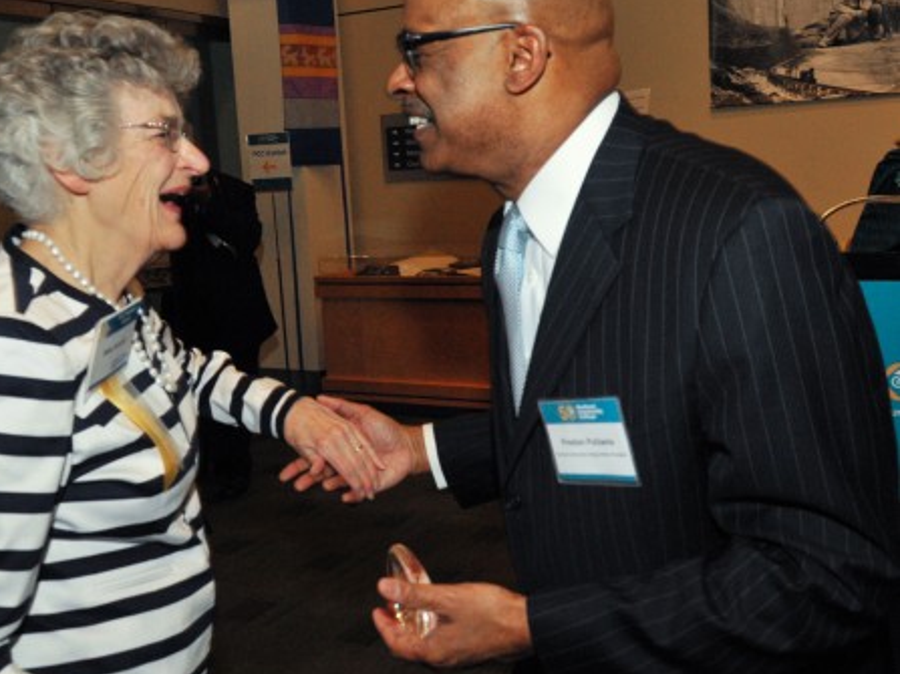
**Question:** Tell me how far into the scene the name badge located at [588, 441] sits, measured from the camera. Roughly is fine.
**Answer:** 4 ft.

**Question:** Checking: how far is the woman's eyeglasses located at [164, 131] from my camera right now? Roughly is fine.
**Answer:** 5 ft.

